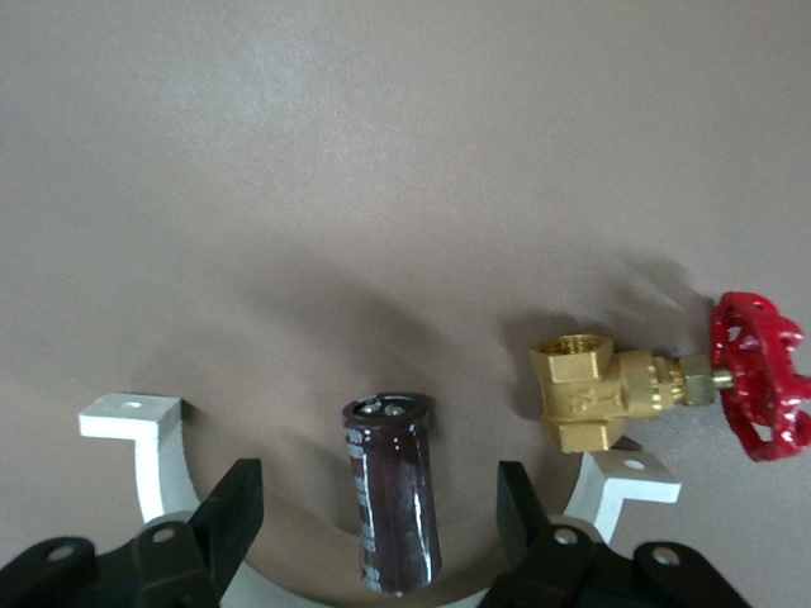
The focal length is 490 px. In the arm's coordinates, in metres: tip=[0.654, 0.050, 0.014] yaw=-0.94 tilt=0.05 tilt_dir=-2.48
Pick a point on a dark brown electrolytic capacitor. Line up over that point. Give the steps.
Dark brown electrolytic capacitor: pixel (393, 508)
Spot straight below the gripper: (378, 494)
Error right in the picture ≈ 0.005 m
Error up in the picture ≈ -0.002 m
Picture right, in the arm's axes = (cos(yaw), sin(yaw)) = (cos(-0.94), sin(-0.94)) = (0.590, -0.808)
Picture up, in the arm's axes = (-sin(yaw), cos(yaw)) = (0.808, 0.590)
Move = error right × picture right + error up × picture up = 0.005 × (0.590, -0.808) + (-0.002) × (0.808, 0.590) = (0.001, -0.005) m
New position = tip + move = (0.654, 0.050) + (0.001, -0.005) = (0.655, 0.045) m
Distance to move = √(0.001² + (-0.005)²) = 0.005 m
Already lined up (within 0.02 m)? 0.005 < 0.02, so yes
